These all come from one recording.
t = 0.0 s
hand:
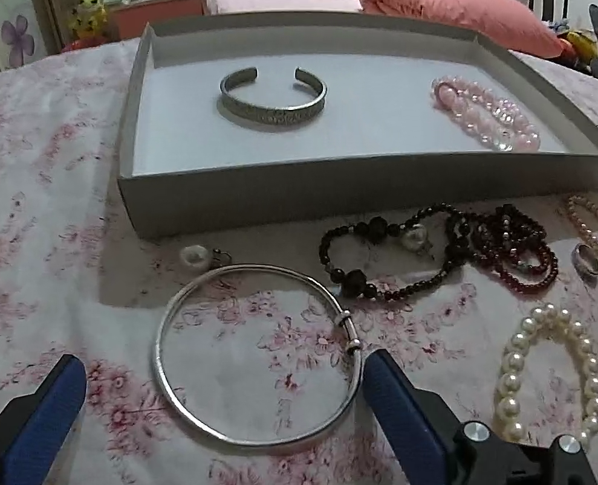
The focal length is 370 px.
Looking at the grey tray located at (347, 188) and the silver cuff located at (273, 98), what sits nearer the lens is the grey tray.
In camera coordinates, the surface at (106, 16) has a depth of 149.2 centimetres.
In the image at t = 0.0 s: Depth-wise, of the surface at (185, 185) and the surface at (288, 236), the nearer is the surface at (185, 185).
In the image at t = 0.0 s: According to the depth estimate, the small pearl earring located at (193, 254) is 14.1 centimetres from the camera.
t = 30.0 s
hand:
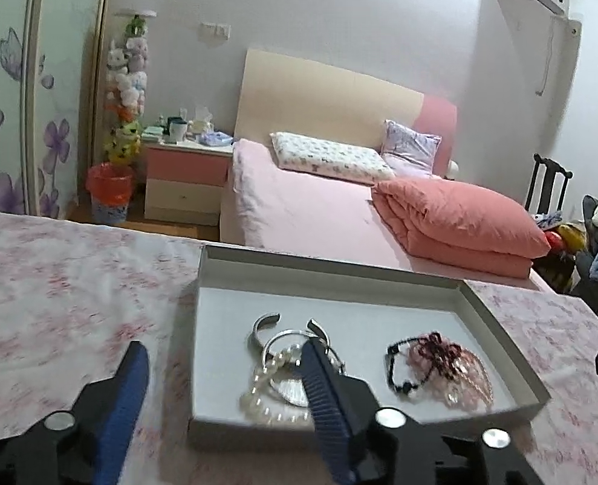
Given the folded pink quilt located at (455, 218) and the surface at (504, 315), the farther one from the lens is the folded pink quilt located at (455, 218).
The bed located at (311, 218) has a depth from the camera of 140.9 centimetres.
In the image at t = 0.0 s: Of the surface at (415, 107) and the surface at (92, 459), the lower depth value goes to the surface at (92, 459).
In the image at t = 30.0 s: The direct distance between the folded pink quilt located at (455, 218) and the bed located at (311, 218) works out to 54.5 centimetres.
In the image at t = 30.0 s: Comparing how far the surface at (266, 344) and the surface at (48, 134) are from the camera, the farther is the surface at (48, 134).
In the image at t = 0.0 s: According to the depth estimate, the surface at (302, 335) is 12.9 centimetres from the camera.
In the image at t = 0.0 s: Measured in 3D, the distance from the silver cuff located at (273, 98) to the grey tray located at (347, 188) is 11.2 centimetres.
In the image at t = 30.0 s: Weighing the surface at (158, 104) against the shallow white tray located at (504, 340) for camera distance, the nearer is the shallow white tray located at (504, 340).
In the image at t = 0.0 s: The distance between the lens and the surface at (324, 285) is 14.3 centimetres.
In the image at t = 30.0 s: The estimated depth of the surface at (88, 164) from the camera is 198.3 centimetres.
